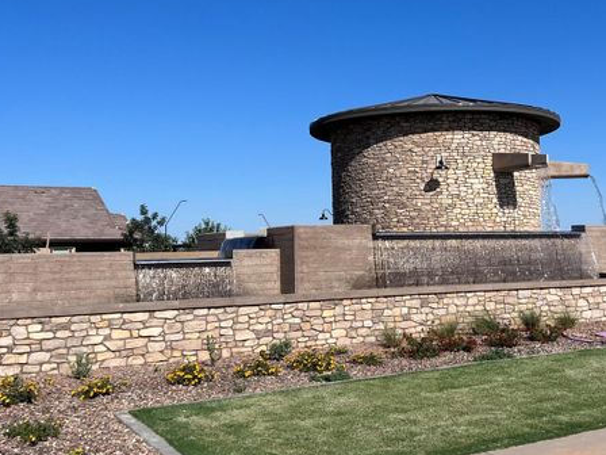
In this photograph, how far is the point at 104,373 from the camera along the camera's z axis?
13.4 meters

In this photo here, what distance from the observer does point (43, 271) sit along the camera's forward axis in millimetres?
16821

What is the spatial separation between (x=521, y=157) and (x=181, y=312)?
1459cm

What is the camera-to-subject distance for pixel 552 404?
396 inches

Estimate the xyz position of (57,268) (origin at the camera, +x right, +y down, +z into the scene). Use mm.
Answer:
(-4964, 837, 16967)

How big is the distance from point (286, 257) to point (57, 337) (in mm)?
6426

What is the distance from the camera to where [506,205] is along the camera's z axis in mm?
26136

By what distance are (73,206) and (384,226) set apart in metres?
20.3

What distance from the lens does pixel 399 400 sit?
10649mm

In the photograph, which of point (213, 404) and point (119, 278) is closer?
point (213, 404)

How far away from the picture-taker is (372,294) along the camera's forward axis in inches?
627

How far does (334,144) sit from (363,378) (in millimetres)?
16083

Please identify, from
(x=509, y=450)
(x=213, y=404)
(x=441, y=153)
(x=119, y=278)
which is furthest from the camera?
(x=441, y=153)

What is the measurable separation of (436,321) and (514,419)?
728 centimetres

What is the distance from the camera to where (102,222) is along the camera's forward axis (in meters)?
39.7

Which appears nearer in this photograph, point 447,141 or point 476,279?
point 476,279

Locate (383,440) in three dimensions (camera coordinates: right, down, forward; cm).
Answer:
(87, 230, 858)

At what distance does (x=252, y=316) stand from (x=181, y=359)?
1498 millimetres

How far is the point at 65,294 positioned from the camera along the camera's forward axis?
56.0 ft

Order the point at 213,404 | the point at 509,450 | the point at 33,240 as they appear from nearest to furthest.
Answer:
the point at 509,450 < the point at 213,404 < the point at 33,240

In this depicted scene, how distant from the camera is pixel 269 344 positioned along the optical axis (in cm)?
1478

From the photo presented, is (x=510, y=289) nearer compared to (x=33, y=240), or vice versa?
(x=510, y=289)

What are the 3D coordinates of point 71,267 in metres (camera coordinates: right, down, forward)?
(-4.73, 0.82, 17.06)
